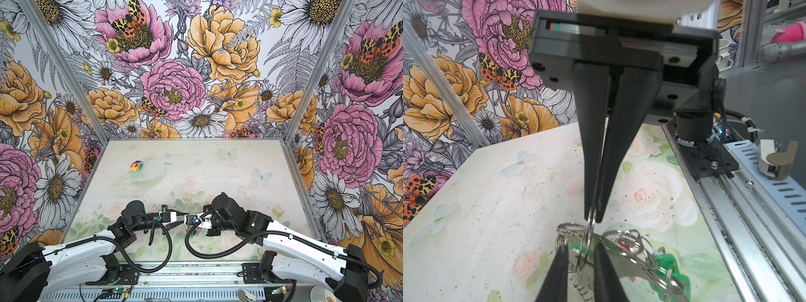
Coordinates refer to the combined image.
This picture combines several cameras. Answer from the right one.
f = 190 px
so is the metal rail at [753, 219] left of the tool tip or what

no

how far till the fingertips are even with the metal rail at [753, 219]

Approximately 11.8 centimetres.

